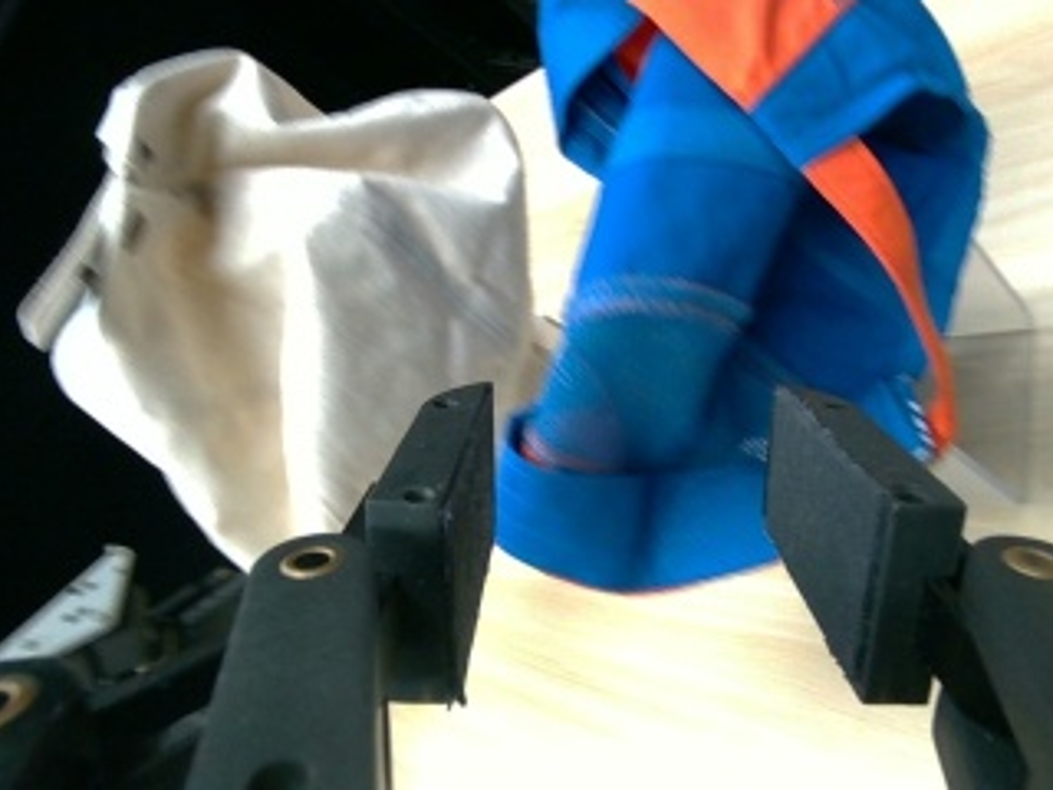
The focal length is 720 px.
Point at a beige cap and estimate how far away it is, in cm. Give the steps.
Position in the image: (287, 281)
Opposite edges: (72, 397), (513, 141)
Apparent size = √((513 - 72)² + (397 - 141)²) = 510 px
Physical size ≈ 17.0 cm
Depth = focal length × physical size / apparent size = 720 × 17.0 / 510 = 24.0 cm
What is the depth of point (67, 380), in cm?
22.7
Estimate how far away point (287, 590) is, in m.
0.064
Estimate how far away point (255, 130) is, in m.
0.232
